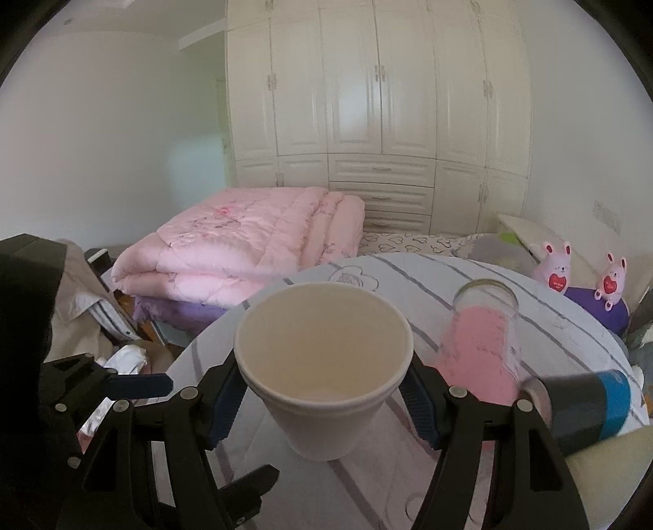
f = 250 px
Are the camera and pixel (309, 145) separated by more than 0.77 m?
Yes

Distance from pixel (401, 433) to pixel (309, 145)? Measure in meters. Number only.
1.89

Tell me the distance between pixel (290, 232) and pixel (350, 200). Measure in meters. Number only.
0.61

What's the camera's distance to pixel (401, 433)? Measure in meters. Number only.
0.14

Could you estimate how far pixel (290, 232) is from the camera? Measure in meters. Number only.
0.89

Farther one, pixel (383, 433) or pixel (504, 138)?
pixel (504, 138)

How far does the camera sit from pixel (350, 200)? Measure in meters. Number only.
1.37

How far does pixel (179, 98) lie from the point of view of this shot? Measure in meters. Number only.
1.97

